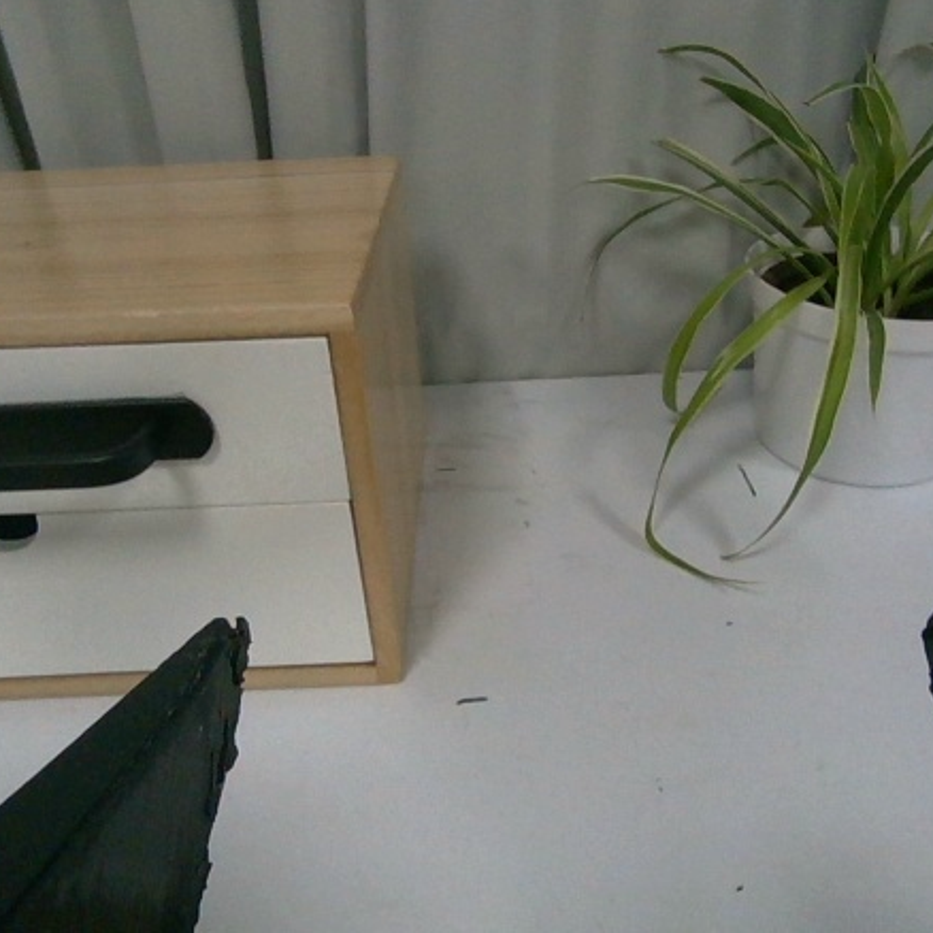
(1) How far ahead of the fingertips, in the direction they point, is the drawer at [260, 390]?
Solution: Around 23.1 centimetres forward.
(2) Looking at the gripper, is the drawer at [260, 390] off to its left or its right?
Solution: I'm going with left.
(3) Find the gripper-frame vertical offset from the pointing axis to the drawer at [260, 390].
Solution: Move 8.9 centimetres down.
